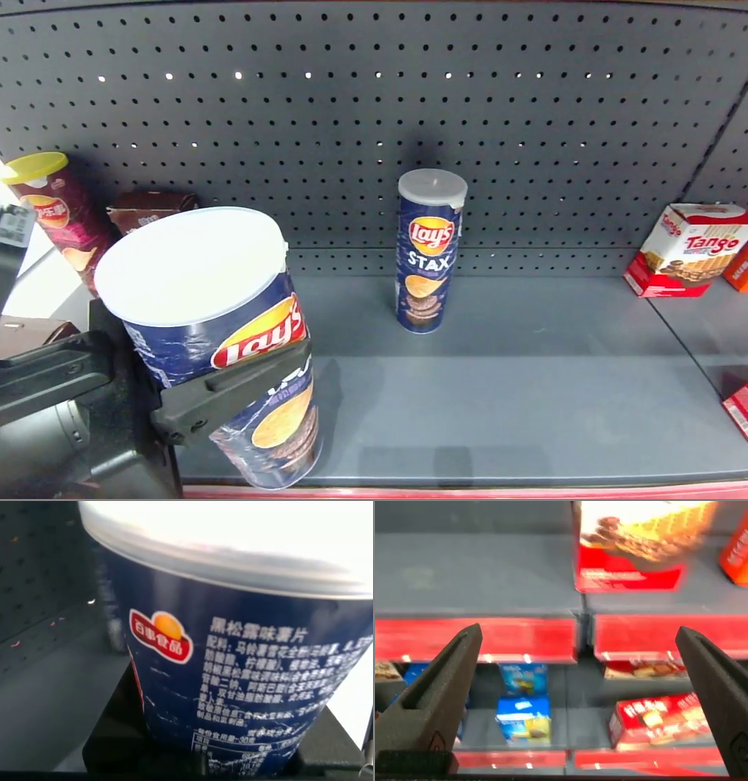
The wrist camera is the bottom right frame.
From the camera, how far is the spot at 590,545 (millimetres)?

209 millimetres.

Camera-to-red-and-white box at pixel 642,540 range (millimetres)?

205 millimetres.

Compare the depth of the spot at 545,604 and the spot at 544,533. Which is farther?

The spot at 544,533.

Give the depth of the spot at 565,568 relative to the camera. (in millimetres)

267 millimetres.

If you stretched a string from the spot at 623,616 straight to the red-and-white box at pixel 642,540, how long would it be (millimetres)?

64 millimetres.

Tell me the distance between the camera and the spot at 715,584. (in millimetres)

253 millimetres.

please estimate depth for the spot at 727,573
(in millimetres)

263 millimetres.

